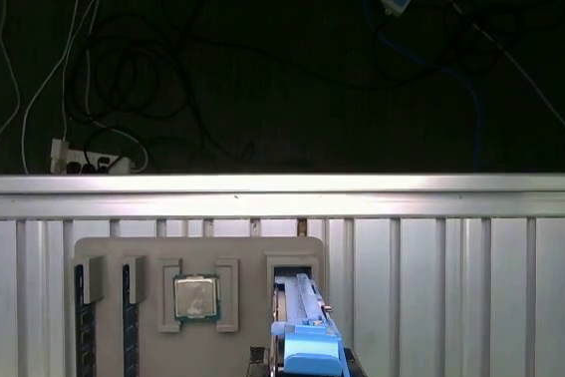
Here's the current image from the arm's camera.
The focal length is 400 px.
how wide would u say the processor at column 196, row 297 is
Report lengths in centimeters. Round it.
about 4 centimeters

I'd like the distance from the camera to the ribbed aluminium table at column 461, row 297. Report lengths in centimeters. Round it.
about 34 centimeters

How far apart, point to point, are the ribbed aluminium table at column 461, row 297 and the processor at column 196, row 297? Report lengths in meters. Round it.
about 0.23 meters

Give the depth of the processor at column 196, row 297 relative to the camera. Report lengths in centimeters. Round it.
about 32 centimeters

